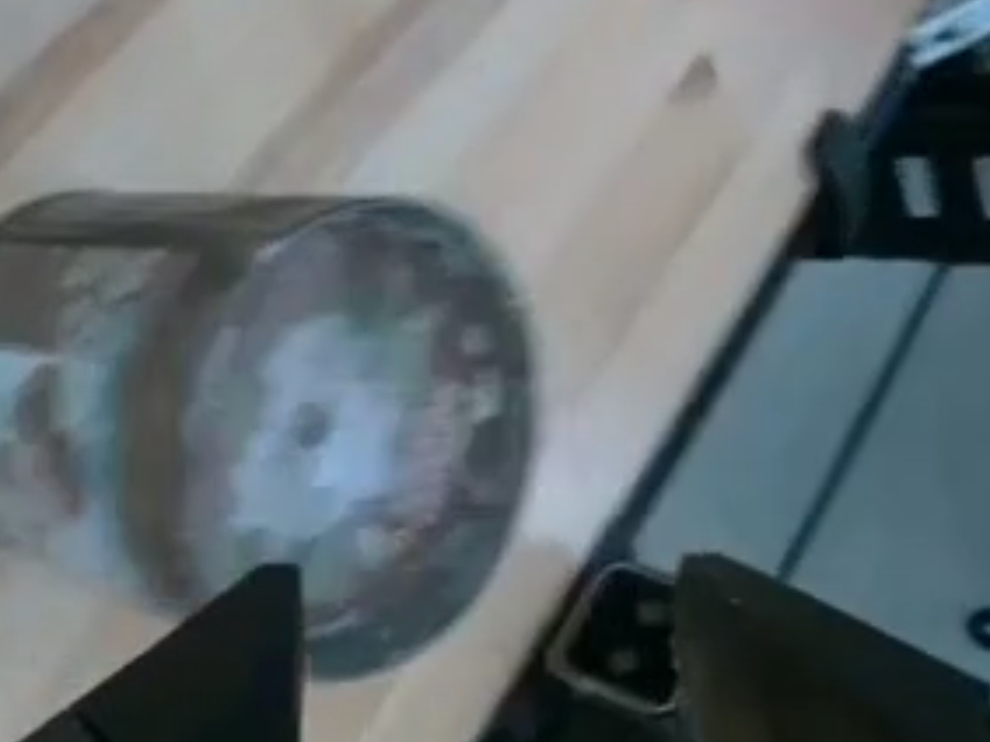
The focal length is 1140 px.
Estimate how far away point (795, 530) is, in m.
2.19
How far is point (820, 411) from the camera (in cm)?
222.5
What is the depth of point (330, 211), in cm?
16.3
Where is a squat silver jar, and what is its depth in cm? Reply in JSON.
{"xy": [229, 425], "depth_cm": 15.5}
